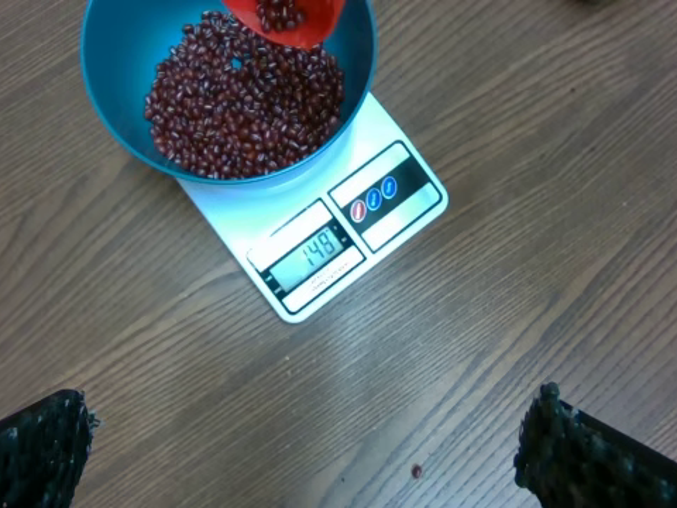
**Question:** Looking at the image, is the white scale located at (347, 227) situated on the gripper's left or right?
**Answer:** right

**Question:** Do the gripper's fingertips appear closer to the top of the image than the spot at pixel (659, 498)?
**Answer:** yes

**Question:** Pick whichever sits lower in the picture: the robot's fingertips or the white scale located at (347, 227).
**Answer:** the robot's fingertips

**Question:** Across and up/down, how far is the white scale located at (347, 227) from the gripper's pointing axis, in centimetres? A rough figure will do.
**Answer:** 2 to the right / 6 down

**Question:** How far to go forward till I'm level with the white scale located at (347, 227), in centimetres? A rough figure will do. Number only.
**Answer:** 24

